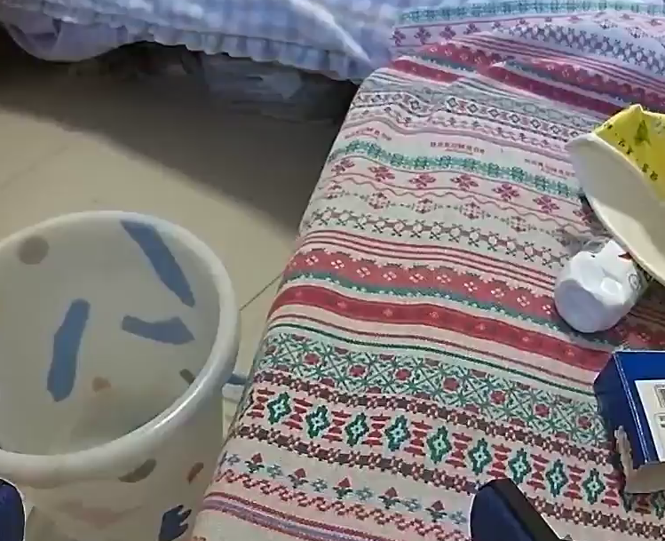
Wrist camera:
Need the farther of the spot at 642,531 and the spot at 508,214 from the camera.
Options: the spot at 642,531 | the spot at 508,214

the spot at 508,214

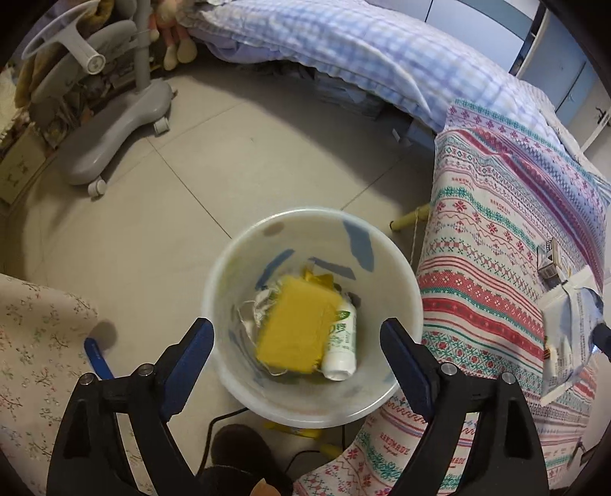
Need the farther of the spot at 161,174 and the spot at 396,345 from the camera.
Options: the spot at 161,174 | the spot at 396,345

the spot at 161,174

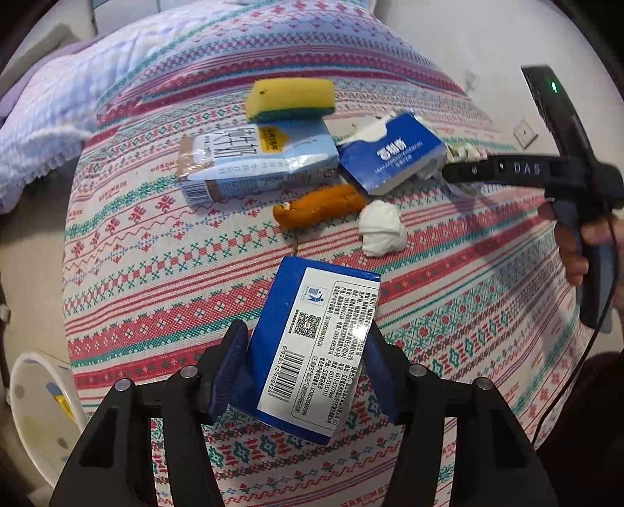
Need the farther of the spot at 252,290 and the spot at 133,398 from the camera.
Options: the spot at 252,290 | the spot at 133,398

the spot at 252,290

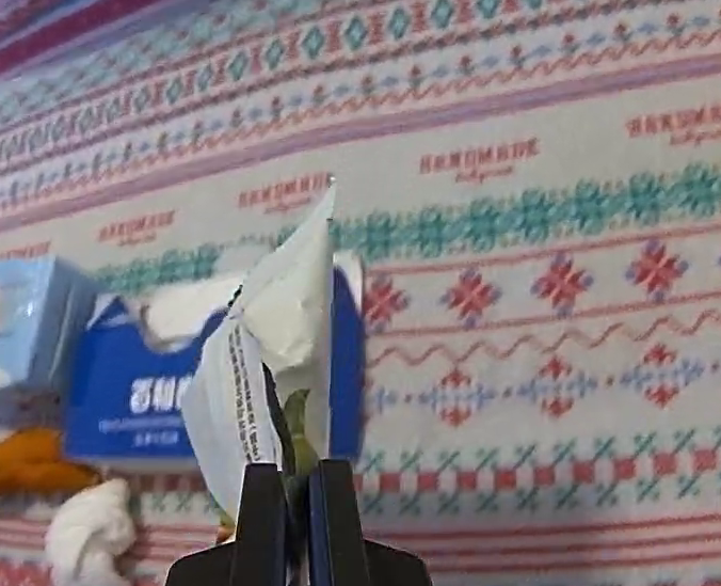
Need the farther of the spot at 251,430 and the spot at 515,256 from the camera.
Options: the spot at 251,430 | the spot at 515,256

the spot at 515,256

